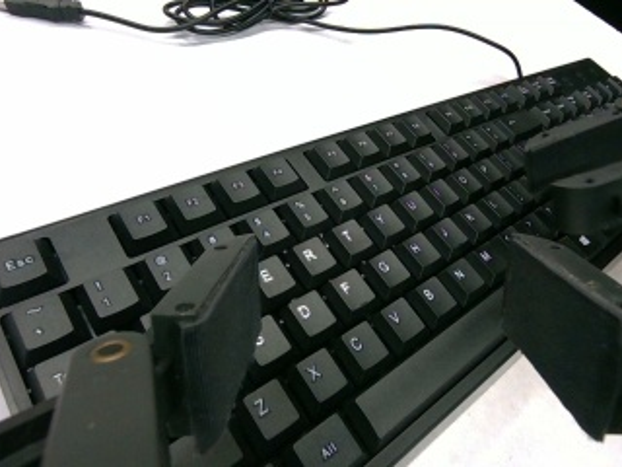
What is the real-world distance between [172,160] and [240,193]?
53mm

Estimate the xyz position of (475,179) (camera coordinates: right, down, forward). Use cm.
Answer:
(8.4, -2.7, 20.8)

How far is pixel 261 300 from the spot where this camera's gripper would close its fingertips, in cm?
5.5

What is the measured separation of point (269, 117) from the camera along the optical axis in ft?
0.777

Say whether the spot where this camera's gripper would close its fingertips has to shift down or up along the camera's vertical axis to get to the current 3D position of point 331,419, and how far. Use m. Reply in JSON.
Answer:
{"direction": "down", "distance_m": 0.050}

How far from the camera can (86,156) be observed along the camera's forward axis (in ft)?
0.642

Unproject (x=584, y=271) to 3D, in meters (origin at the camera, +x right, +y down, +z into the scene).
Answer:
(0.046, 0.006, 0.066)

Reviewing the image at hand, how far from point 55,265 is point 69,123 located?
9.0cm

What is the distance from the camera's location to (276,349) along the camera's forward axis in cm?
13.9

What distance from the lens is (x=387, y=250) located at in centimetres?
17.7

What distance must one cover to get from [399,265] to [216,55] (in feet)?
0.583

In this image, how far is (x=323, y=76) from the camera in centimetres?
27.1

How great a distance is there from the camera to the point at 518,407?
0.538ft

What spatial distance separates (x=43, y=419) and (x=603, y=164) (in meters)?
0.196

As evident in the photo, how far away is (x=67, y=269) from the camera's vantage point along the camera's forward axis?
0.473 ft

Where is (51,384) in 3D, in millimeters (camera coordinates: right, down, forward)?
(-71, 41, 122)

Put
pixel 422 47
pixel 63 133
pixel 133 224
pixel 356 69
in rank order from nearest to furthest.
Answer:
1. pixel 133 224
2. pixel 63 133
3. pixel 356 69
4. pixel 422 47

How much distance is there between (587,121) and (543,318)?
131mm

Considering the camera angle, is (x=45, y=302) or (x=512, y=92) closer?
(x=45, y=302)

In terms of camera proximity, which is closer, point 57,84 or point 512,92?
point 57,84

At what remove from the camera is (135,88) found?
22.8 centimetres

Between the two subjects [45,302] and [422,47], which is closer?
[45,302]

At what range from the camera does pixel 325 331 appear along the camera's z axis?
0.482 feet

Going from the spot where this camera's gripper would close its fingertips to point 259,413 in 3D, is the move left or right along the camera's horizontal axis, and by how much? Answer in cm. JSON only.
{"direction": "left", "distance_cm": 3.5}

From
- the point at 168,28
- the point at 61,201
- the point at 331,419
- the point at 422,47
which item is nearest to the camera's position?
the point at 331,419

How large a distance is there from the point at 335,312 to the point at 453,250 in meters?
0.062

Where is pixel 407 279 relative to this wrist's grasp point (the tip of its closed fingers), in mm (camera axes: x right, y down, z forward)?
(18, 11, 53)
